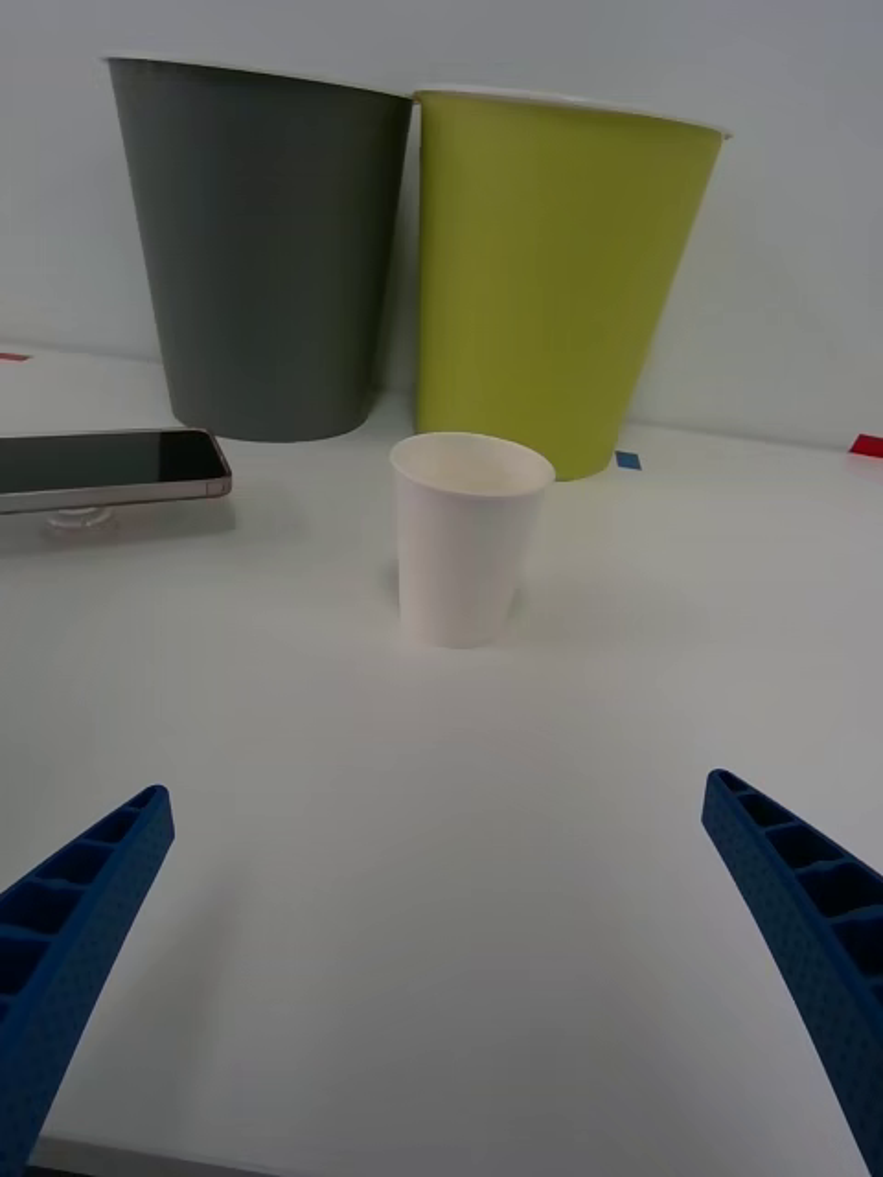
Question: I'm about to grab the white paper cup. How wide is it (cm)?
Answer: Approx. 5.9 cm.

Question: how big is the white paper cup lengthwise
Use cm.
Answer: Approx. 9.9 cm.

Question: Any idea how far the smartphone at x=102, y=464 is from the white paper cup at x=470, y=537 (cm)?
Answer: Approx. 21.2 cm.

